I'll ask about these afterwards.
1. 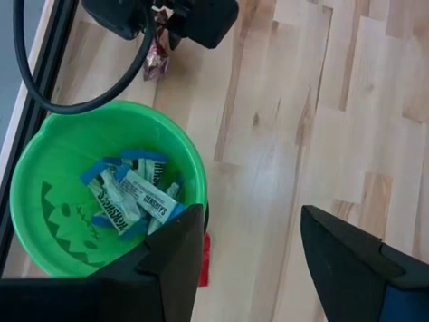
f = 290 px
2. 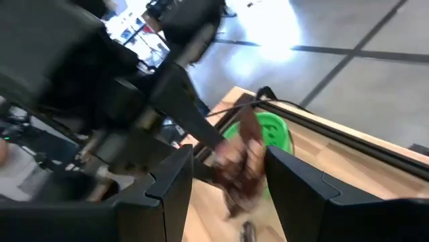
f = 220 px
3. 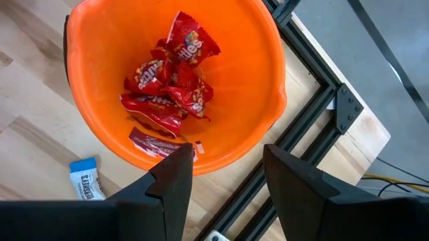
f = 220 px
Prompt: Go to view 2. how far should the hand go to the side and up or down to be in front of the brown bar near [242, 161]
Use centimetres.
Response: Right: 0.3cm / down: 0.0cm.

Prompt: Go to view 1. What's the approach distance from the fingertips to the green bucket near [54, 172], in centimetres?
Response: Roughly 17.1cm.

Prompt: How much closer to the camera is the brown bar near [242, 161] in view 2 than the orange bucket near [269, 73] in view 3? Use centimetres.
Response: 9.1cm.

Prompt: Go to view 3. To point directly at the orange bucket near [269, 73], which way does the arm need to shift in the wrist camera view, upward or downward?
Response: Up.

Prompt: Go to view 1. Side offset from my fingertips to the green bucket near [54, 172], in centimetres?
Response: Left: 18.2cm.

